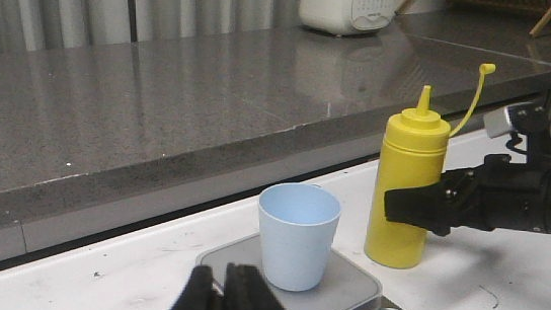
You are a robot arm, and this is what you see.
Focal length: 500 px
End to end, the cup spans about 10.1 cm.
The cup measures 6.5 cm across.
Between the yellow bottle and the white appliance, the one that lies farther from the camera is the white appliance.
The cup lies at roughly 48.5 cm from the camera.
